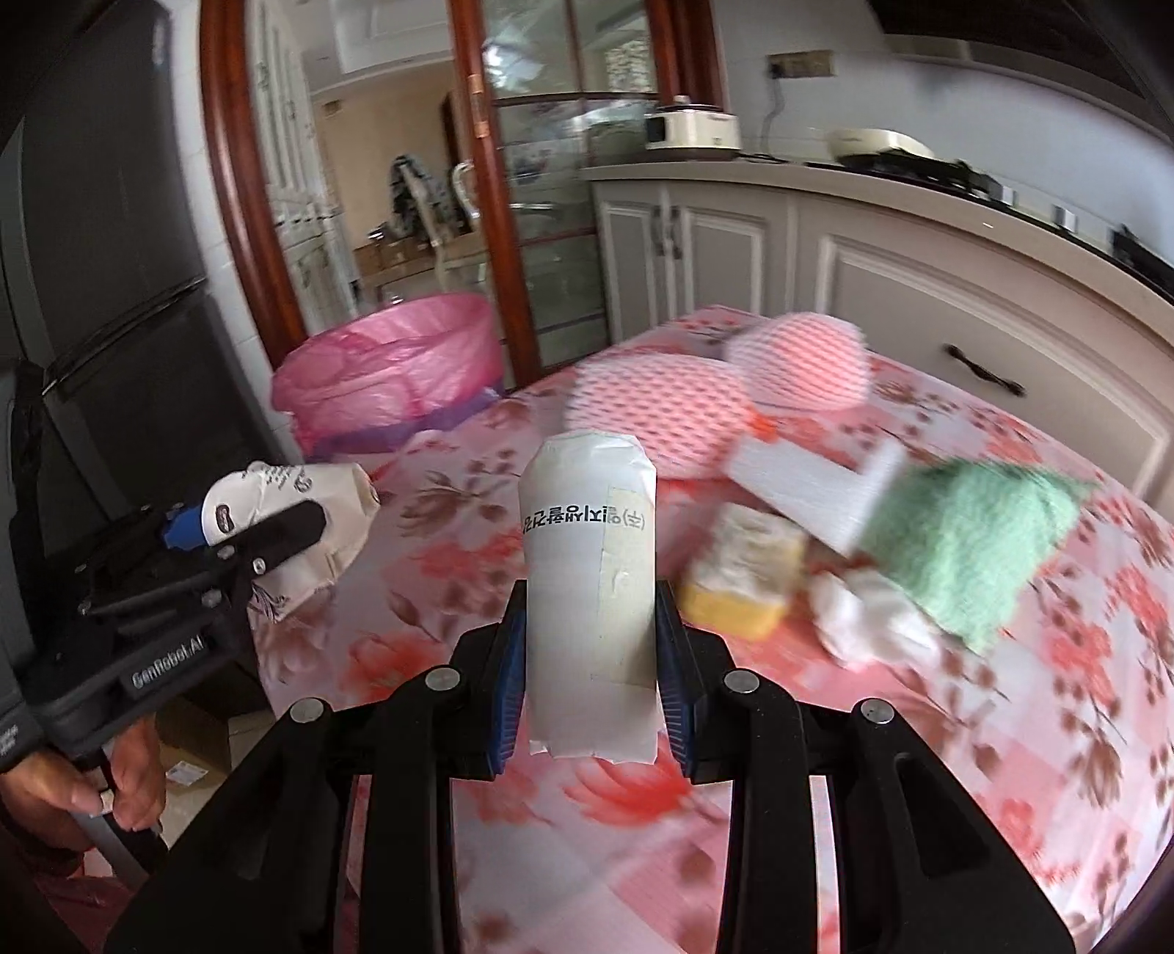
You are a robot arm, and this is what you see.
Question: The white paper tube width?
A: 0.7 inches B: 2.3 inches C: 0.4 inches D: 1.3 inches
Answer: D: 1.3 inches

